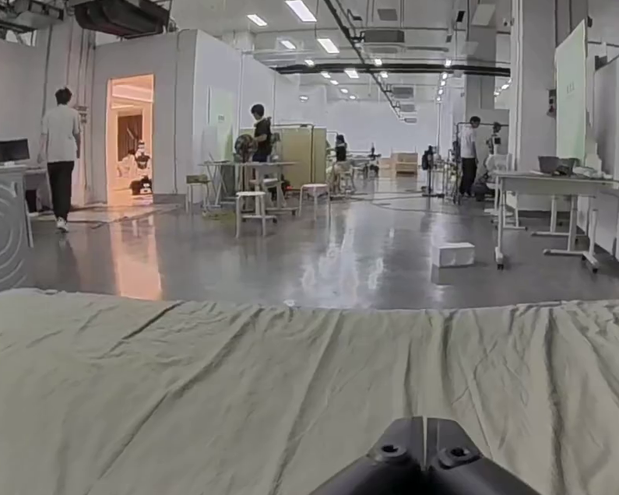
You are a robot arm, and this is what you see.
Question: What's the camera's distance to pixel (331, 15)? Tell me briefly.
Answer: Along the camera's viewing axis, pixel (331, 15) is 289.2 inches out.

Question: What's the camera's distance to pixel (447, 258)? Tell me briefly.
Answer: Along the camera's viewing axis, pixel (447, 258) is 125.5 inches out.

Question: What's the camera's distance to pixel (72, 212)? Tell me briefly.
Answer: Along the camera's viewing axis, pixel (72, 212) is 269.4 inches out.

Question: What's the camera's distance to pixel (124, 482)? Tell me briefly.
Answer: Along the camera's viewing axis, pixel (124, 482) is 18.2 inches out.

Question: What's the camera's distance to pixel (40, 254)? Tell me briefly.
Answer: Along the camera's viewing axis, pixel (40, 254) is 166.4 inches out.

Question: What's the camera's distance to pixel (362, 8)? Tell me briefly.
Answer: Along the camera's viewing axis, pixel (362, 8) is 291.5 inches out.

